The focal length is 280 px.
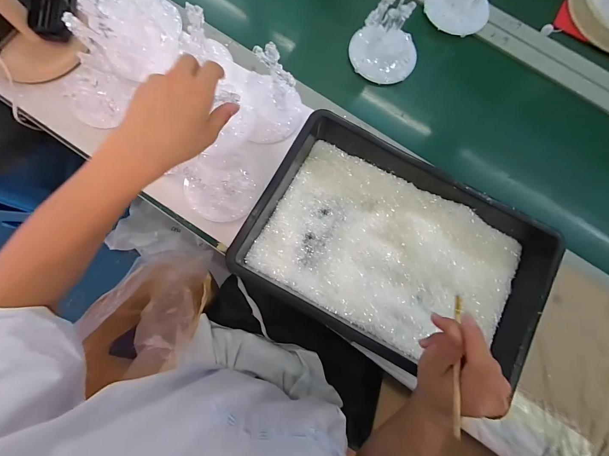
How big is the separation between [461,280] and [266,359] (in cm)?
35.3

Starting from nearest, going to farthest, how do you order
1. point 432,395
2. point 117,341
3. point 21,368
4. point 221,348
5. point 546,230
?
point 21,368
point 432,395
point 546,230
point 221,348
point 117,341

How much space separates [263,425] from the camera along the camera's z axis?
299 millimetres

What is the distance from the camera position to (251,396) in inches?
13.78

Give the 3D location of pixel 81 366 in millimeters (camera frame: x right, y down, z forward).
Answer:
(-238, 147, 311)

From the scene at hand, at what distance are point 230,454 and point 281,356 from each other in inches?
10.43

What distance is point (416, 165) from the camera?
439 mm

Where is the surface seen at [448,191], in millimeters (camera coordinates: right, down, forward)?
(225, -57, 440)

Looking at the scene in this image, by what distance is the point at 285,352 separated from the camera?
0.521 metres

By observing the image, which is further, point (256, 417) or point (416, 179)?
point (416, 179)

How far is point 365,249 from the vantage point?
18.34 inches

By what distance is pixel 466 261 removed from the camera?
45.3 cm

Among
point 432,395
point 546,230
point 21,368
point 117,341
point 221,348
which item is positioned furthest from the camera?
point 117,341

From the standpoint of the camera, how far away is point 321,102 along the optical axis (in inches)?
20.41

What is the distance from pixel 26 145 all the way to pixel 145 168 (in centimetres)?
65.2

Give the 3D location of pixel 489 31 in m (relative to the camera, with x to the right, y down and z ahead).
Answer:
(0.388, -0.414, 0.581)

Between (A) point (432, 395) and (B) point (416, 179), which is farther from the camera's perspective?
(B) point (416, 179)

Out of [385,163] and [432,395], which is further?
[385,163]

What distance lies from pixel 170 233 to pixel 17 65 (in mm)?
688

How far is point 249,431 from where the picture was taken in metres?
0.285

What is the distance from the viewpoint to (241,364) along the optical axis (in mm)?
502

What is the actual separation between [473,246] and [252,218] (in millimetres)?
350

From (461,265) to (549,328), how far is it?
296 mm
